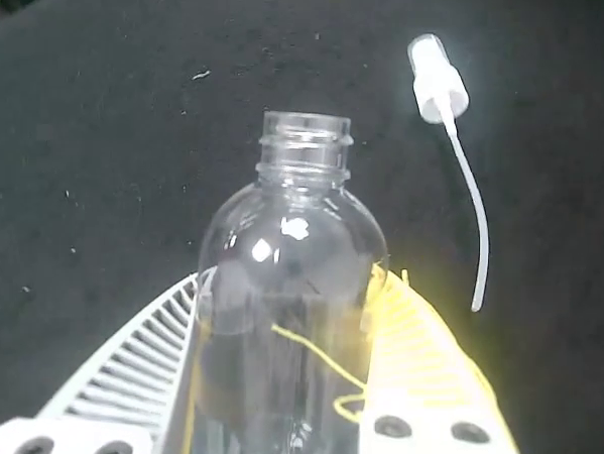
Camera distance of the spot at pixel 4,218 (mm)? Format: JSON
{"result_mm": 251}
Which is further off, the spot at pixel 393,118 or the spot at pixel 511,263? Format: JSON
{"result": "spot at pixel 393,118"}
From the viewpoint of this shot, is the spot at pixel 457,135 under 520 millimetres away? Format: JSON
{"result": true}
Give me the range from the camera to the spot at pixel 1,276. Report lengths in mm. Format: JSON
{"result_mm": 235}
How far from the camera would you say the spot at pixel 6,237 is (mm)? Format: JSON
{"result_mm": 245}
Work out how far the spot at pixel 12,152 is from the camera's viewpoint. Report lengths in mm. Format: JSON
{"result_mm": 272}
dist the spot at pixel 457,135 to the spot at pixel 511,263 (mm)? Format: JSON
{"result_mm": 69}
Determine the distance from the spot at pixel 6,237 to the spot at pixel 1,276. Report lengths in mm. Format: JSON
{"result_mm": 23}
